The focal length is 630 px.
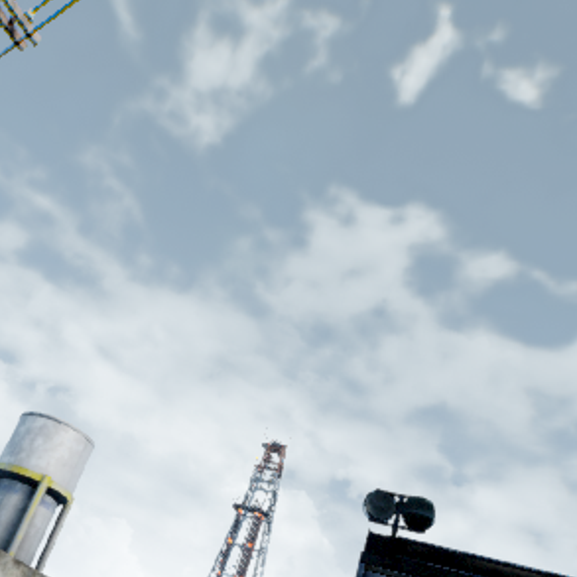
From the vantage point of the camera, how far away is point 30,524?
27200 millimetres

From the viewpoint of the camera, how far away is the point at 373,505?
10.6 metres

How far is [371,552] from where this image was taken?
33.3ft

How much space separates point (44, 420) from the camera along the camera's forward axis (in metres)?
29.4

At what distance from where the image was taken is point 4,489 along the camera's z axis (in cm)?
2766

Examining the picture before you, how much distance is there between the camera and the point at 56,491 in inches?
1114

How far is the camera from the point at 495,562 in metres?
9.72
